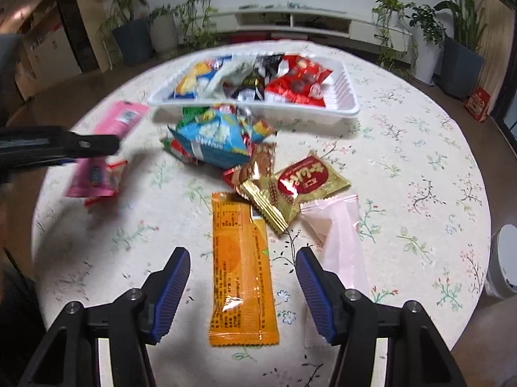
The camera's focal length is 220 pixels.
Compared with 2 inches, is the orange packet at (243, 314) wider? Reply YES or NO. NO
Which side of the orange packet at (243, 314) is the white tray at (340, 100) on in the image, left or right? right
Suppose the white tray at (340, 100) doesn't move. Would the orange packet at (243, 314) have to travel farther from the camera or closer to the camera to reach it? farther
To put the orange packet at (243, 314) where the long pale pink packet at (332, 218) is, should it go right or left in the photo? right
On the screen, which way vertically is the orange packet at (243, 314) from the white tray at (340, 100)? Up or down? down
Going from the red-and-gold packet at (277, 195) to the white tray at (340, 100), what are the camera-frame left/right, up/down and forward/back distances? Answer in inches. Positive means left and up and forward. (-4.2, 5.1, 3.6)
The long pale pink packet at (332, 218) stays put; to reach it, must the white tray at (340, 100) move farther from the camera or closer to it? closer
